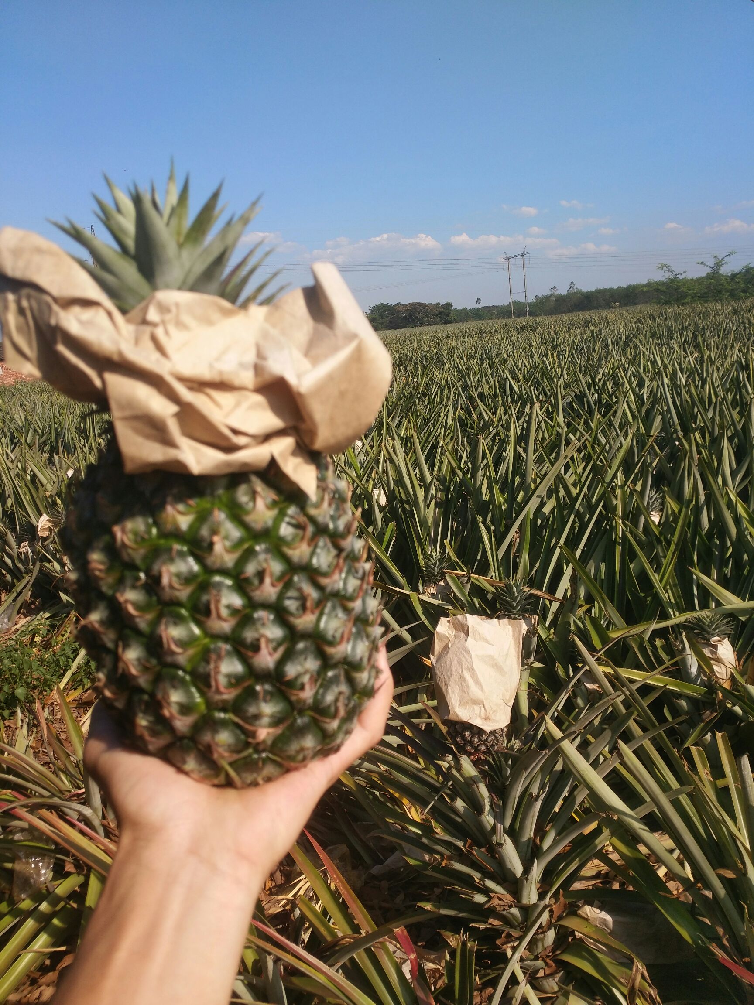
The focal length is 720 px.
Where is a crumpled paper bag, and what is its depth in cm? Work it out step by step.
Pixel: (477, 668)
Edges: (475, 614), (480, 728)
Apparent size = sqrt((480 - 475)^2 + (728 - 614)^2) = 114 px
Real size ≈ 19.6 cm
Depth = focal length * real size / apparent size = 720 * 19.6 / 114 = 123.8 cm
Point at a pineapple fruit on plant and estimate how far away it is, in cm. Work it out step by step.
Pixel: (716, 642)
Edges: (703, 611), (730, 685)
Apparent size = sqrt((730 - 703)^2 + (685 - 611)^2) = 79 px
Real size ≈ 16.6 cm
Depth = focal length * real size / apparent size = 720 * 16.6 / 79 = 151.3 cm
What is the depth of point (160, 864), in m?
0.927
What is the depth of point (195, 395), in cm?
80.5
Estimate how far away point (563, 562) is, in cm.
186.4
